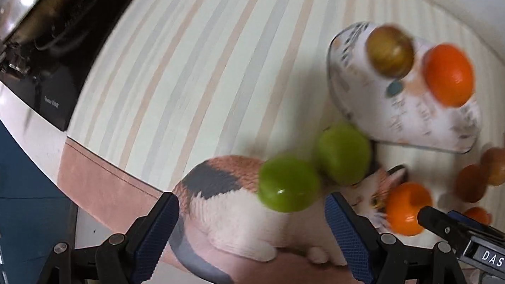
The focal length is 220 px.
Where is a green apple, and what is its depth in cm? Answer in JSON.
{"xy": [289, 182], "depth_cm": 18.5}
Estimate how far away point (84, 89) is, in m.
0.281
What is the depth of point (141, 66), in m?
0.276
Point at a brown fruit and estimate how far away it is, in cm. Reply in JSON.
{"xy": [388, 46], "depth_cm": 19.2}
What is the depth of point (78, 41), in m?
0.295
